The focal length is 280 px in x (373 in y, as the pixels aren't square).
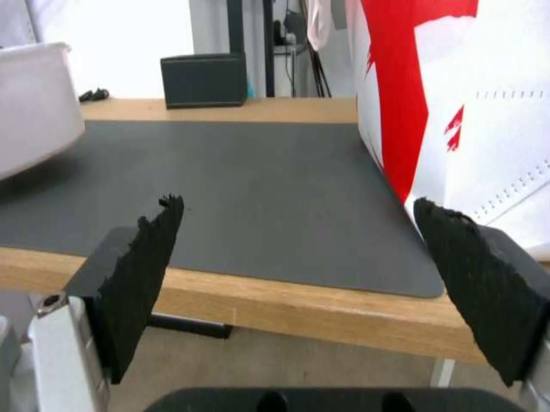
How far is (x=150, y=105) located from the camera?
2.604ft

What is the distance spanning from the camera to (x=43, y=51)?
12.97 inches

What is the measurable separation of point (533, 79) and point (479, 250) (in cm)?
14.7

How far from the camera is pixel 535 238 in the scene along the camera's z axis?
0.666 feet

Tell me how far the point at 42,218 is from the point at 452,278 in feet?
1.228

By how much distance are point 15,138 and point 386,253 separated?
408mm

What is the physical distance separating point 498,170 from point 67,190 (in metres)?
0.451

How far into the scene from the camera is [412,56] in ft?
0.653

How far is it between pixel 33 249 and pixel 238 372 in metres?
0.986

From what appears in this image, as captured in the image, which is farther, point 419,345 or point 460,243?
point 419,345

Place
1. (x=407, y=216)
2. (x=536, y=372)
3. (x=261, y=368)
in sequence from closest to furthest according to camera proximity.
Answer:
(x=536, y=372) < (x=407, y=216) < (x=261, y=368)

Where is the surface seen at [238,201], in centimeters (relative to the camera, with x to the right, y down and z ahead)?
(-4.3, -0.5, 30.5)

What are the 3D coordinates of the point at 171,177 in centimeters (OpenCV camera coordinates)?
(-13.8, -3.0, 36.5)

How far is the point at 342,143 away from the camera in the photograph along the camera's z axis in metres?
0.444

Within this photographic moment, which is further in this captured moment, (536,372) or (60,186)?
(60,186)

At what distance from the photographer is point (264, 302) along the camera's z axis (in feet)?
0.630

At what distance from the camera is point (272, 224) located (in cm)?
26.6

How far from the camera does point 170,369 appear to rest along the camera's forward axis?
1.139 metres

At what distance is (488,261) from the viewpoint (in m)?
0.086

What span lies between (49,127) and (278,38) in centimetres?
185.6

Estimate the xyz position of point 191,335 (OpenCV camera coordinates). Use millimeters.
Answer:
(-386, 429, 1257)

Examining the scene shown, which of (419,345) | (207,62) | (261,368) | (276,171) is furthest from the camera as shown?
(261,368)
